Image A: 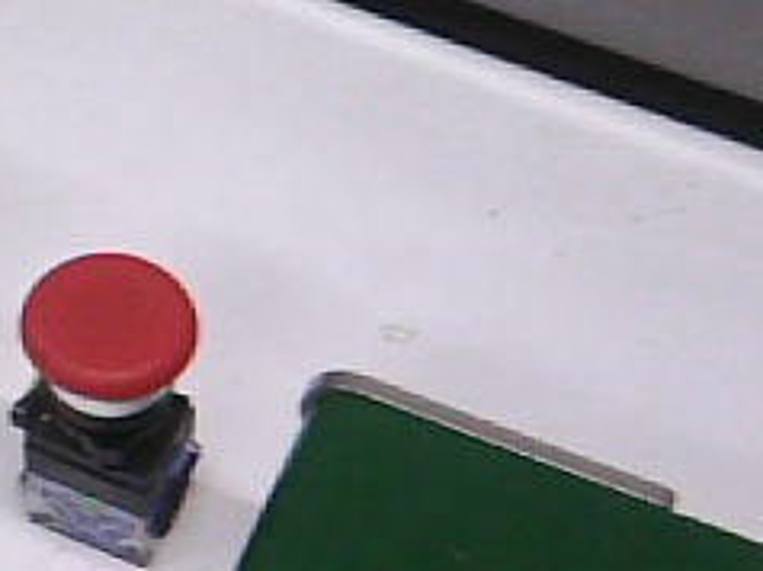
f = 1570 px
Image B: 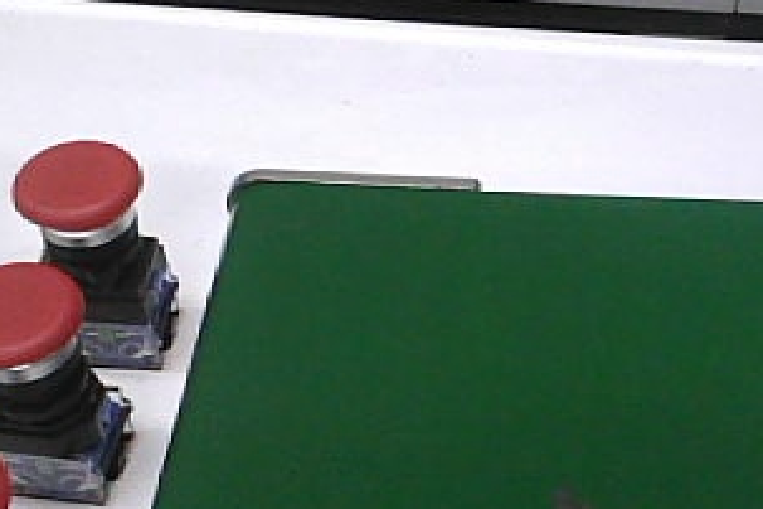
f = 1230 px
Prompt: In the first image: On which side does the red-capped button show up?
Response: left

